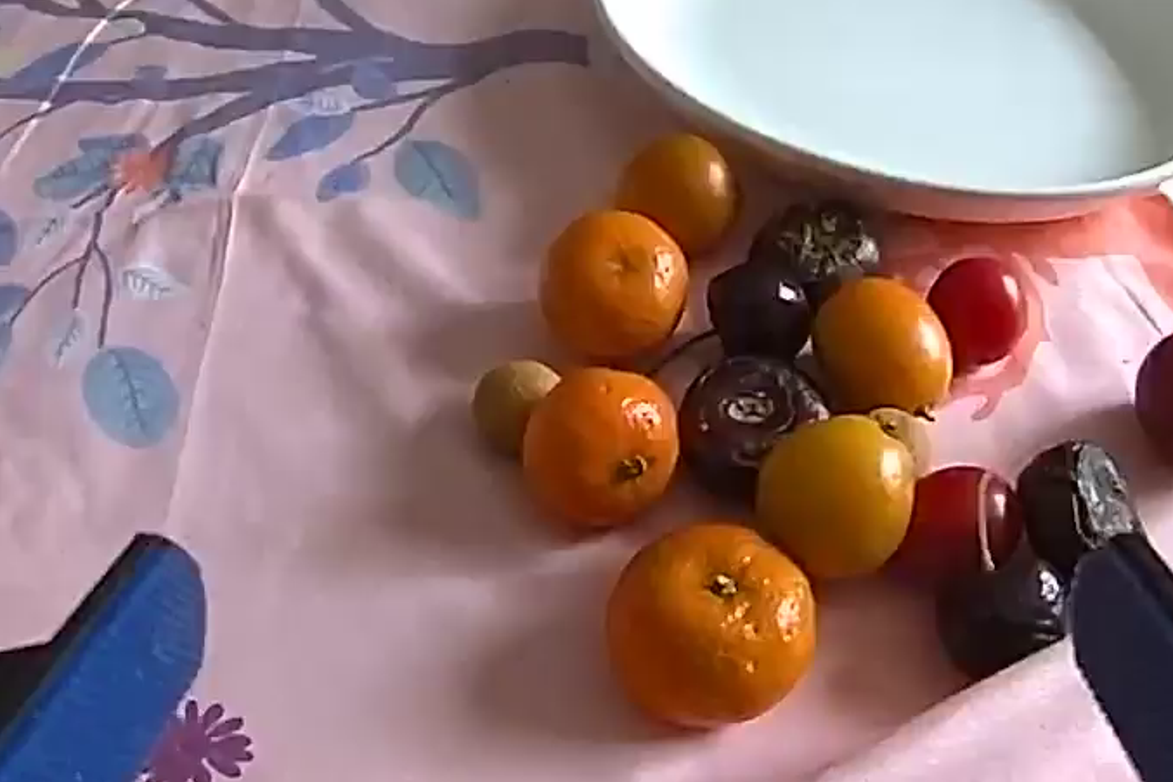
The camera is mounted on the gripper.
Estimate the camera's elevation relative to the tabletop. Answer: 22.5 cm.
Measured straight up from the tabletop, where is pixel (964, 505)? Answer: 2.2 cm.
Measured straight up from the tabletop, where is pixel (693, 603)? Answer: 3.1 cm.
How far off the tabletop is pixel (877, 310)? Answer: 2.6 cm.
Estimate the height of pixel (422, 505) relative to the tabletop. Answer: 0.0 cm.
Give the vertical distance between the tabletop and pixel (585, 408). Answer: 3.2 cm.
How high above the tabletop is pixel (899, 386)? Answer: 1.6 cm.
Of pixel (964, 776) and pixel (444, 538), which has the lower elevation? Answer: Pixel (444, 538).
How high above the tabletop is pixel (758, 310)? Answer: 1.8 cm.
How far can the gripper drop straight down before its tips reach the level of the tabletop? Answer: 11.1 cm.
